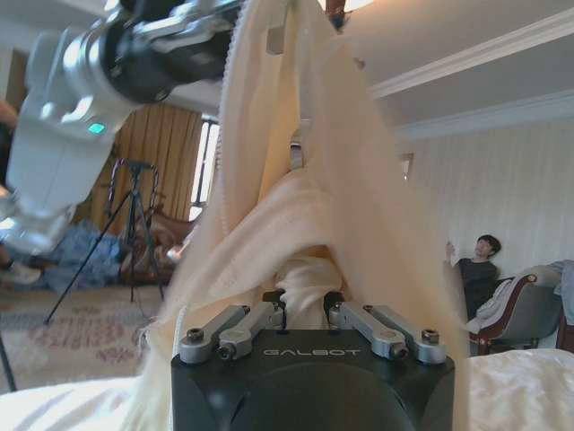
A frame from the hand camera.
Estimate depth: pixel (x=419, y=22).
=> 2.671 metres
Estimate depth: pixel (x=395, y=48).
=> 3.081 metres
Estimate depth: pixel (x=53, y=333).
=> 2.240 metres
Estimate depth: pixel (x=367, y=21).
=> 2.745 metres
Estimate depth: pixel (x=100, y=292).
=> 3.227 metres
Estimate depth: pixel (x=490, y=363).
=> 1.137 metres
